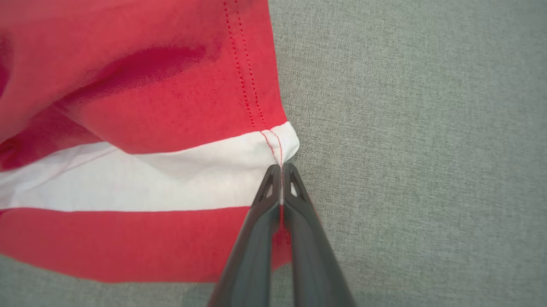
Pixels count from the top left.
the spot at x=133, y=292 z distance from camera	10.7 centimeters
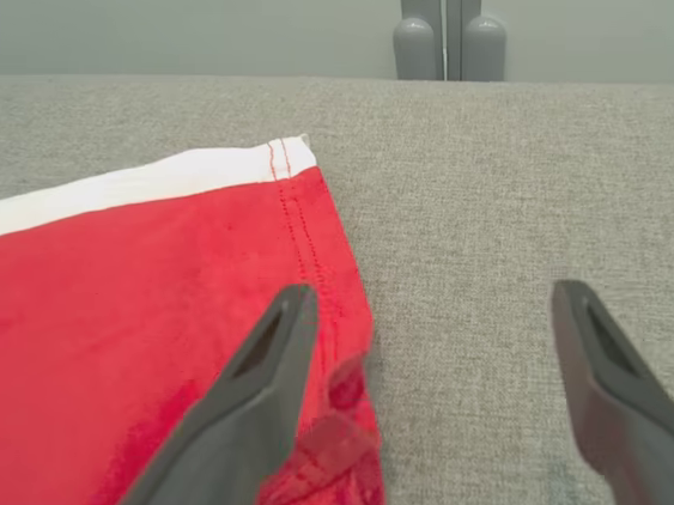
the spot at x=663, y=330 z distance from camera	17.6 centimeters
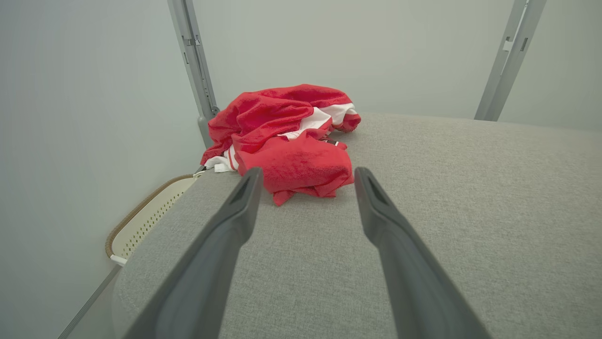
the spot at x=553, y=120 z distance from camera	69.0 centimeters
